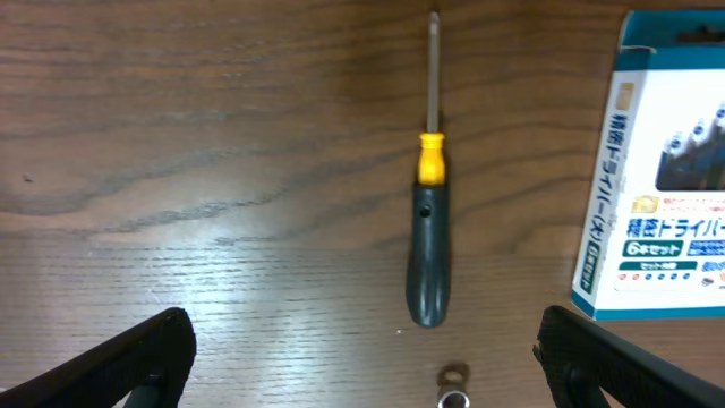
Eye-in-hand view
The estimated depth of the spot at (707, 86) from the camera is 6 in.
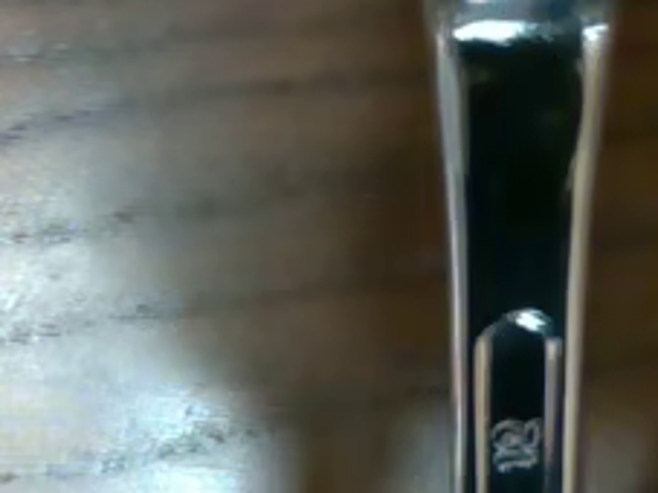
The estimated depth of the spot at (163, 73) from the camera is 3 in.
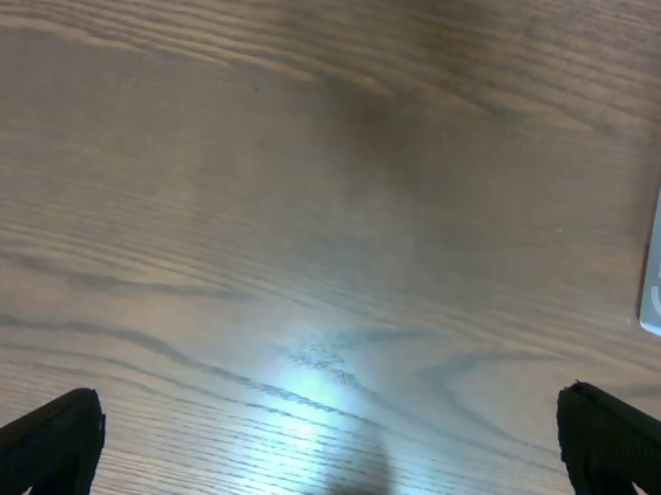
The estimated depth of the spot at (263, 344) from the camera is 14 in.
